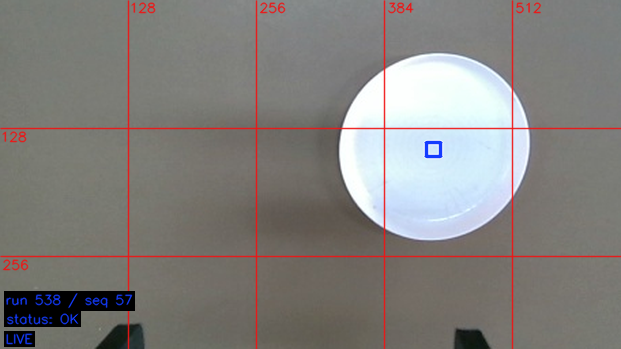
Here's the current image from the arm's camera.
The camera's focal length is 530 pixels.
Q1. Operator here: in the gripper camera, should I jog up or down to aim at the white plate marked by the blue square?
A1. up

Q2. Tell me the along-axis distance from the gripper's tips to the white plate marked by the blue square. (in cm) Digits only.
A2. 36.0

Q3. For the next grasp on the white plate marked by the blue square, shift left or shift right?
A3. right

